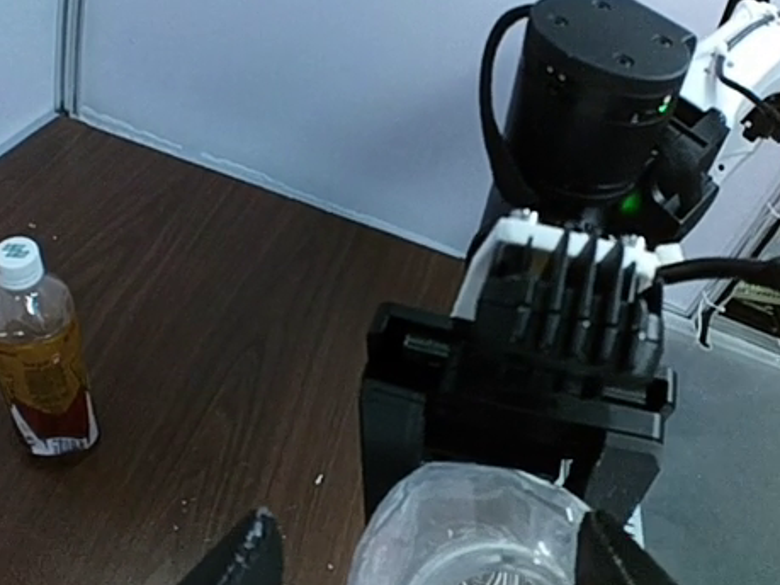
Does the white cap at column 17, row 257 fall inside the right half of the frame?
No

Trimming one side off the image so that the bottle at column 28, row 313 is cut out, which side goes, the right or left?
Left

